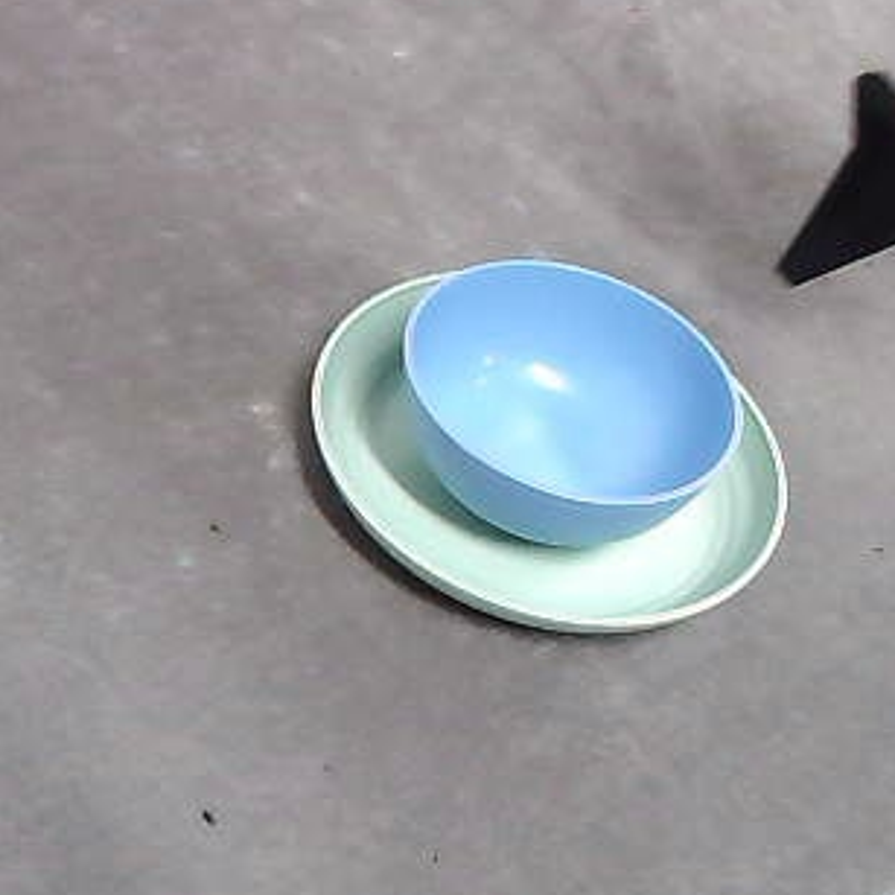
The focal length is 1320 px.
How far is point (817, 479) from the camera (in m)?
0.595
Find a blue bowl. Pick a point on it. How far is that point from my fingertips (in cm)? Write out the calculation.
Where the fingertips would meet: pixel (473, 885), depth ≈ 12.3 cm
Blue bowl: pixel (578, 406), depth ≈ 56.8 cm
Ahead = object depth − fingertip depth = 56.8 − 12.3 = 44.5 cm
Right of the fingertips ≈ 4.9 cm
Down from the fingertips ≈ -9.9 cm
Distance = √(ahead² + right² + down²) = √(44.5² + 4.9² + (-9.9)²) = 45.9 cm
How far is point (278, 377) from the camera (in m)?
0.556
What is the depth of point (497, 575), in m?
0.507
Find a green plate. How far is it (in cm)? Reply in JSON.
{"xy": [683, 567], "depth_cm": 53.5}
